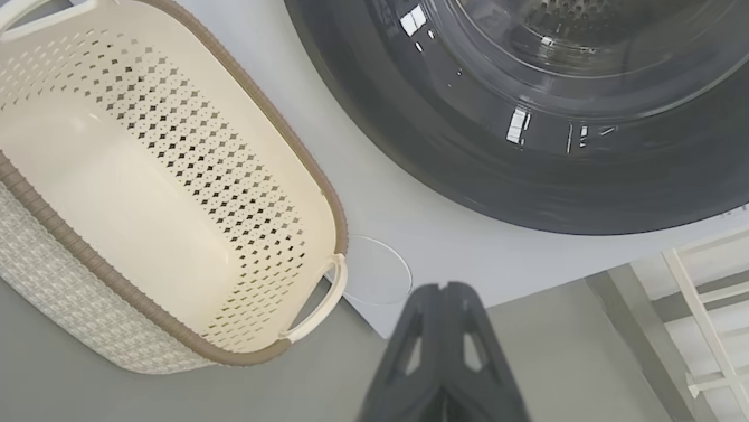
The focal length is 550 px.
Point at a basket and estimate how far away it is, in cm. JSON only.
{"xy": [128, 184], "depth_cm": 50.3}
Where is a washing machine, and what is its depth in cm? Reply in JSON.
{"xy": [605, 27], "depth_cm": 44.2}
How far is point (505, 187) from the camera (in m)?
0.46
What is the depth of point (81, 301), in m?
0.35
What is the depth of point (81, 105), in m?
0.48
